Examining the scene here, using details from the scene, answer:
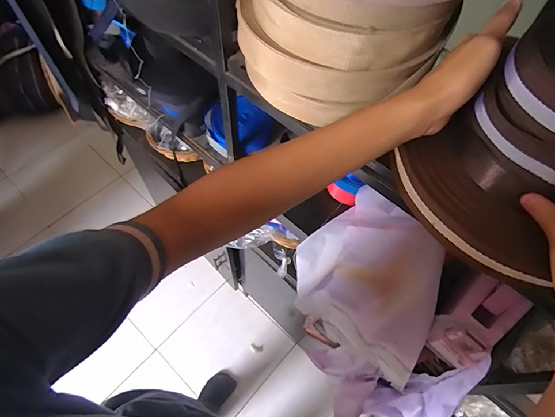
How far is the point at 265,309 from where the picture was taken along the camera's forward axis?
4.780 feet

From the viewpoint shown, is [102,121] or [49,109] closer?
[102,121]

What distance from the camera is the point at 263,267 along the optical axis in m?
1.484

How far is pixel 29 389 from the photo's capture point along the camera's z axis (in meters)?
0.207

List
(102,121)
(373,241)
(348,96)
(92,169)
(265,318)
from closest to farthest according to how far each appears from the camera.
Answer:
(348,96), (373,241), (102,121), (265,318), (92,169)

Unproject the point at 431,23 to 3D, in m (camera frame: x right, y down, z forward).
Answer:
(0.140, -0.168, 0.310)

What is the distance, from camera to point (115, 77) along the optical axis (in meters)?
0.776

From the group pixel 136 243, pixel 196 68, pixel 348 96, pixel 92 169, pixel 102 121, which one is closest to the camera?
pixel 136 243

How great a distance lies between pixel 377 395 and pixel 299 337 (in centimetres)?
72.7

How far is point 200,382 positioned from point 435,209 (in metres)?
1.277

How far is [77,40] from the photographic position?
2.627 ft

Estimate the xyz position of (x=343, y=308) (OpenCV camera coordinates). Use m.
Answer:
(0.123, 0.184, 0.631)

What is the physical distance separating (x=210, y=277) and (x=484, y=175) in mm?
1285

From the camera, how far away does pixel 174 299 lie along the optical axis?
4.732 feet

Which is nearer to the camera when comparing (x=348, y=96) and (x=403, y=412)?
(x=348, y=96)

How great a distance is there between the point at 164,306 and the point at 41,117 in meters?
1.205

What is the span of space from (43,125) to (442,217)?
6.503 feet

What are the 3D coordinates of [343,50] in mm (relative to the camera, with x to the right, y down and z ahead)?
(60, -144, 313)

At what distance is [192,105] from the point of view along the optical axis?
674mm

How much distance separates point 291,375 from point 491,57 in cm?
130.2

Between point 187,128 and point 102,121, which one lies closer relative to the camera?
point 187,128

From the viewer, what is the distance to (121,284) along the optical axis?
0.793 feet

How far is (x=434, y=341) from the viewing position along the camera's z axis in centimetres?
52.7
